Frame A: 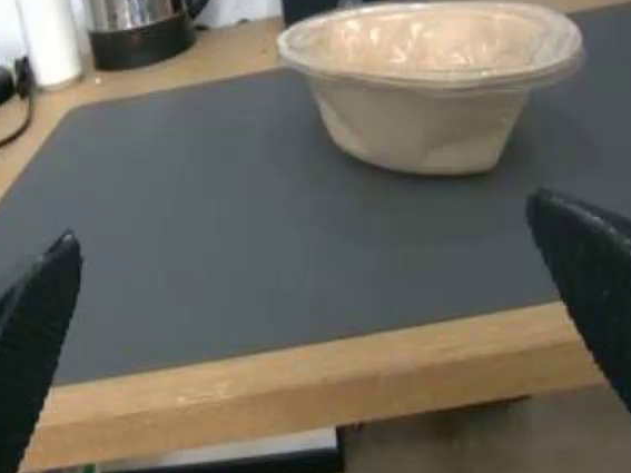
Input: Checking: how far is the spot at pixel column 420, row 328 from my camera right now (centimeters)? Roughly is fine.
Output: Approx. 24 cm.
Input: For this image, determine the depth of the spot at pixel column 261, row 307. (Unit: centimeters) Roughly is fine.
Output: Approx. 27 cm.
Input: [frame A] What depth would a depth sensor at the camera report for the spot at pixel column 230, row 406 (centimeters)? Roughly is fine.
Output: Approx. 23 cm.
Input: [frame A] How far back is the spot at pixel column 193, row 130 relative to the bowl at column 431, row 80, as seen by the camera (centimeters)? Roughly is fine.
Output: Approx. 17 cm.
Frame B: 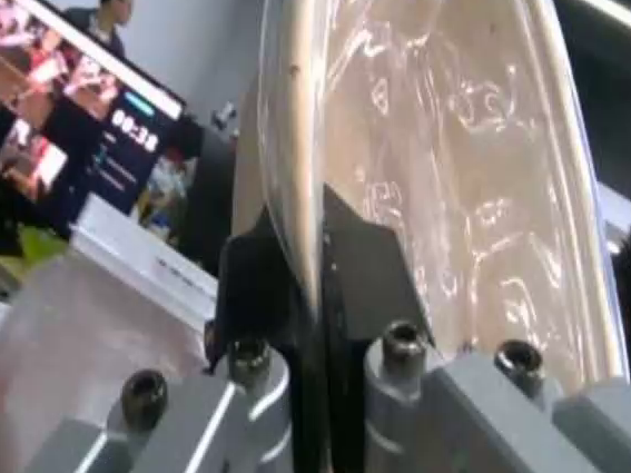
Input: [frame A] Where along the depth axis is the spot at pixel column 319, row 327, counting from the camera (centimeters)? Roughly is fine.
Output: Approx. 25 cm.
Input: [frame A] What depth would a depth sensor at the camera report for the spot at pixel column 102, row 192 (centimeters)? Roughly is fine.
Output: Approx. 39 cm.
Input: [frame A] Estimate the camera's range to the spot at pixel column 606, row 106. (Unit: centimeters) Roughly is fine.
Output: Approx. 39 cm.
